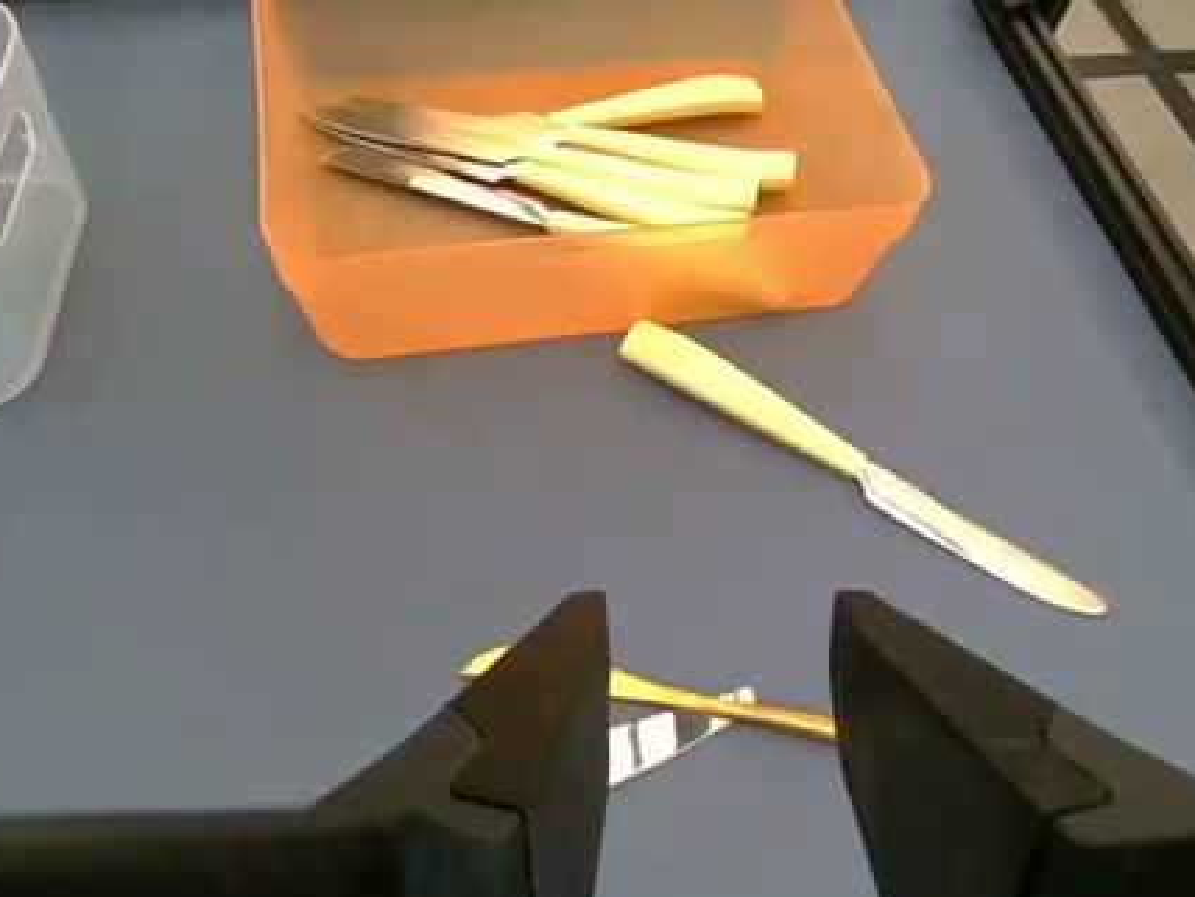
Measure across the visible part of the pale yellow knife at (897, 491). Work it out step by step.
True size ≈ 21.8 cm
Edge pixels: (628, 332), (1104, 613)
Apparent size = √((1104 - 628)² + (613 - 332)²) = 553 px
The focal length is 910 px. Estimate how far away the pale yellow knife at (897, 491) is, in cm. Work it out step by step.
Distance from the camera = focal length · true size / apparent size = 910 · 21.8 / 553 = 35.9 cm
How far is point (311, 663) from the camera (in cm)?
31.3
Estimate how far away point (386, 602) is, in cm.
32.6
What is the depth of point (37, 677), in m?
0.302
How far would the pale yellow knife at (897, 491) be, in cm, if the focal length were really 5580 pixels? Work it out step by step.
Distance from the camera = focal length · true size / apparent size = 5580 · 21.8 / 553 = 220.0 cm
